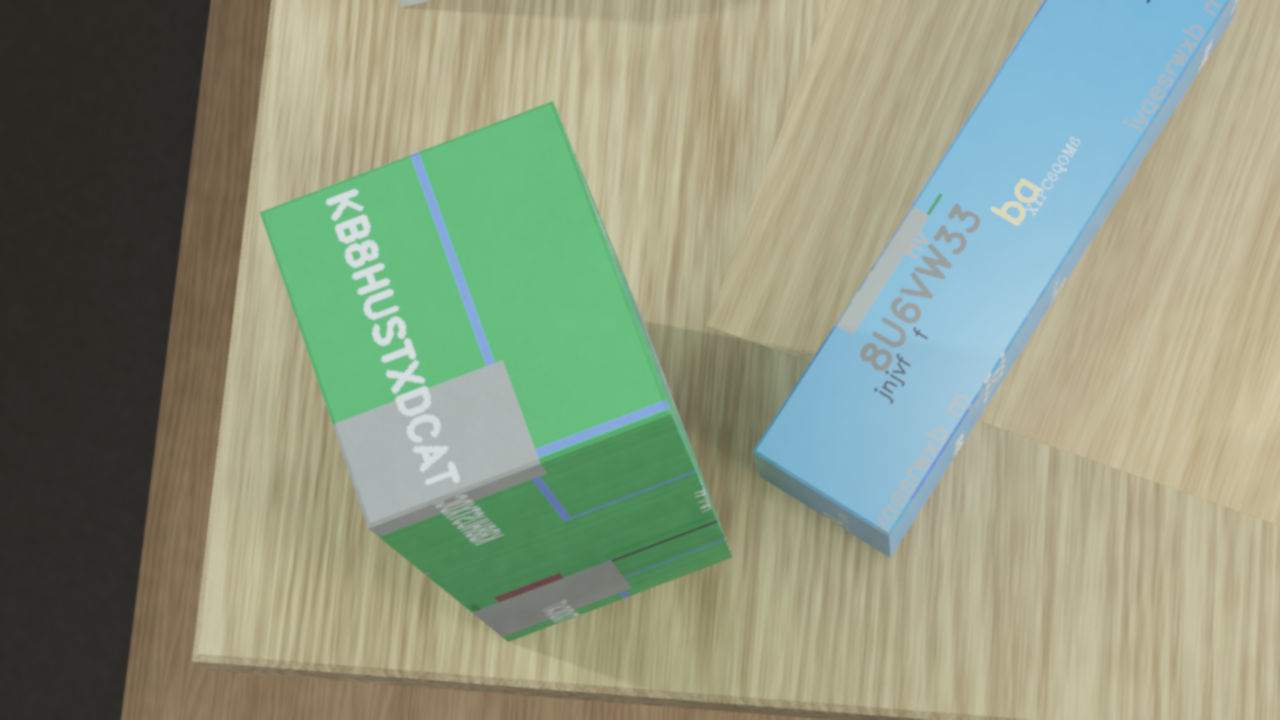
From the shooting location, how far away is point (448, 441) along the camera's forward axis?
0.562 metres

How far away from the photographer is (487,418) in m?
0.563

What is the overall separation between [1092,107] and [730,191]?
106mm

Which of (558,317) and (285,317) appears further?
(285,317)

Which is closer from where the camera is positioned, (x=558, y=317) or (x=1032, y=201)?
(x=558, y=317)

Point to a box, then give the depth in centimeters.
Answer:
(495, 377), 56.4 centimeters

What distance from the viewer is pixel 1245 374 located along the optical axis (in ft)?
2.472

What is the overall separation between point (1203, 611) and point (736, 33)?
0.680 ft

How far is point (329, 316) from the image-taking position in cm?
57.0

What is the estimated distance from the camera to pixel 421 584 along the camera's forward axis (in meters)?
0.763

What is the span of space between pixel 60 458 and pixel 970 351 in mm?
738

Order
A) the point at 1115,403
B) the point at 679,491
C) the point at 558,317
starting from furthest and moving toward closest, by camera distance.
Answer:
the point at 1115,403
the point at 679,491
the point at 558,317

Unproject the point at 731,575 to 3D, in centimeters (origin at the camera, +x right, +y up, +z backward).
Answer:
(2.5, -5.9, -75.5)

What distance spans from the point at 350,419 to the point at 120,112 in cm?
89.0

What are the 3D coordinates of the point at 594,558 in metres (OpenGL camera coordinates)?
(-0.011, -0.049, -0.683)

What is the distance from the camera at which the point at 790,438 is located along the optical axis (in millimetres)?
722

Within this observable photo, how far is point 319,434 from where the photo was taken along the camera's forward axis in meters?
0.775

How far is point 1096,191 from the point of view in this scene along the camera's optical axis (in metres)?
0.728
